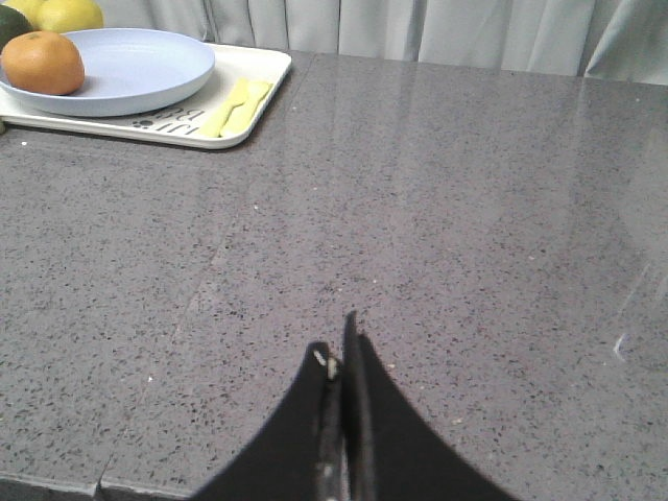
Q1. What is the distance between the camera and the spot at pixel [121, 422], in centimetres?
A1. Around 25.5cm.

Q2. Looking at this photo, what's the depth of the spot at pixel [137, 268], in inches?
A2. Around 13.5in.

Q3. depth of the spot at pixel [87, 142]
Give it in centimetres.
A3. Around 47.7cm.

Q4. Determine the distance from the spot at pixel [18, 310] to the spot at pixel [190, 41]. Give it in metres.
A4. Around 0.427m.

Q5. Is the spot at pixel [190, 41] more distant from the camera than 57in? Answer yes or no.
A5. No.

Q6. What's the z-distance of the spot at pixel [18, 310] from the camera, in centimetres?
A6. Around 31.0cm.

